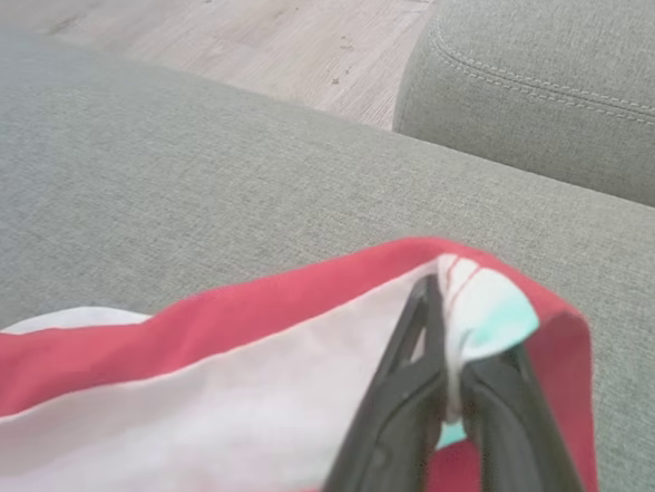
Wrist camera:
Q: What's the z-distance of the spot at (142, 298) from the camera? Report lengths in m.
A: around 0.235 m
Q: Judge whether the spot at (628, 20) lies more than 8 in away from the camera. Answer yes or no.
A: yes
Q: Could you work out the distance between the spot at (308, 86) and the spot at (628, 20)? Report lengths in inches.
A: around 26.0 in
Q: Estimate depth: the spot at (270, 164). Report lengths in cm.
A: around 28.6 cm
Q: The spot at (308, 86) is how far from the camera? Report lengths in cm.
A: around 94.2 cm
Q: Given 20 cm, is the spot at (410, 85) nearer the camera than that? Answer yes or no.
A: no
